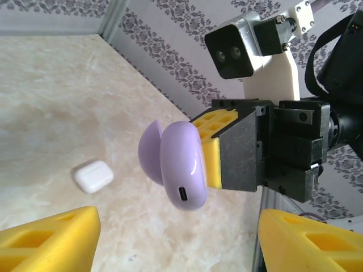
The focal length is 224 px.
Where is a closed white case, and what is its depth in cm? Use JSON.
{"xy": [93, 176], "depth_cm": 35.3}
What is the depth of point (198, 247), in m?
0.404
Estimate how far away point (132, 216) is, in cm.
36.9
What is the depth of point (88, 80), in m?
0.529
